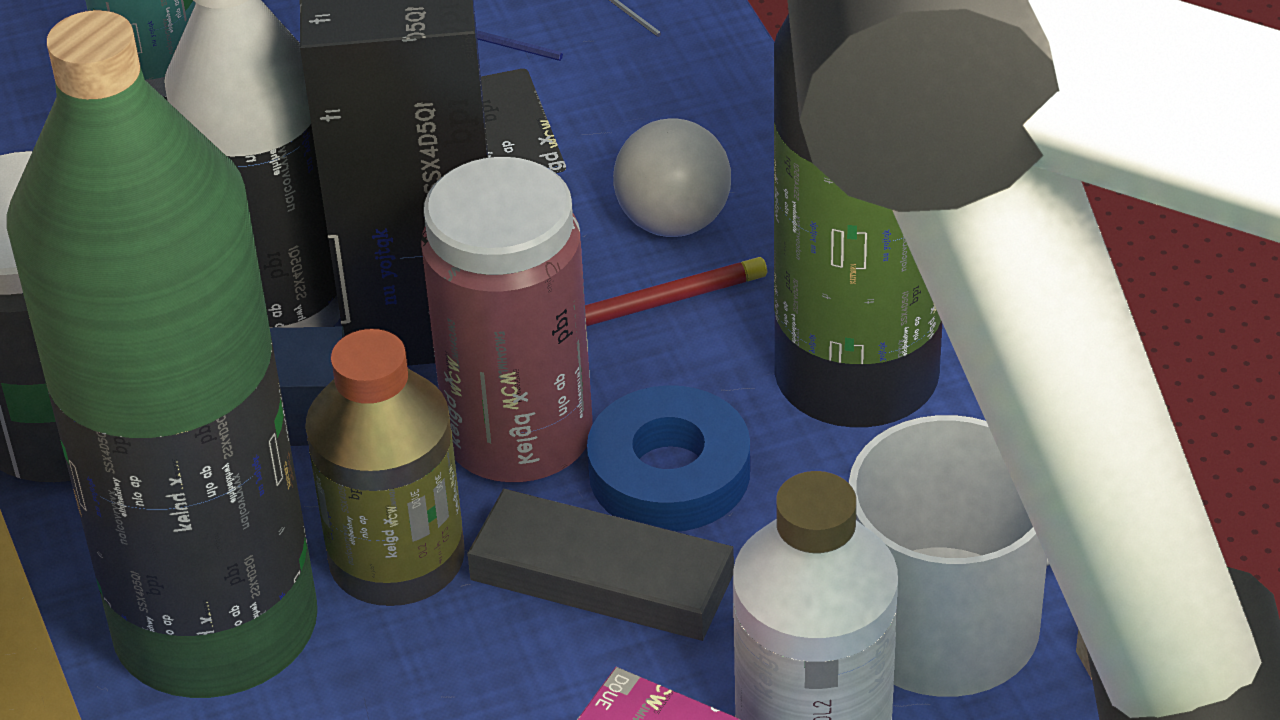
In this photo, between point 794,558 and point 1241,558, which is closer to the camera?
point 794,558

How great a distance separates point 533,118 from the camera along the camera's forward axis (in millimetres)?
1430

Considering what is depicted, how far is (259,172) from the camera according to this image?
1240 mm

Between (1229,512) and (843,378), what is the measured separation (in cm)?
103.2

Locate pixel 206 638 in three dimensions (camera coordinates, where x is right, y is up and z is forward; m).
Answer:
(-0.176, -0.113, 1.141)

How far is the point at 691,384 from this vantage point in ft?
4.230

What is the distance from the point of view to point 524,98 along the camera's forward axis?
1442 millimetres

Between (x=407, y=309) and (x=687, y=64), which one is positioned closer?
(x=407, y=309)

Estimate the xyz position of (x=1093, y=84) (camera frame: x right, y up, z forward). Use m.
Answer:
(0.119, 0.072, 0.734)

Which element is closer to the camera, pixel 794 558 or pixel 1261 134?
pixel 1261 134

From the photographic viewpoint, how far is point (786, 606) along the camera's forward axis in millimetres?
1054

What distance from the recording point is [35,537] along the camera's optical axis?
48.62 inches

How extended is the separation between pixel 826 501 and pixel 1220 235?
1462mm

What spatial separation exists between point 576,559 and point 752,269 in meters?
0.208

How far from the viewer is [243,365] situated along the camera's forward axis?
1.062 meters

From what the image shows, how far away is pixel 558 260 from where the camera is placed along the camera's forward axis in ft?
3.835

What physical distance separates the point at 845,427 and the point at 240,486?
0.993 ft

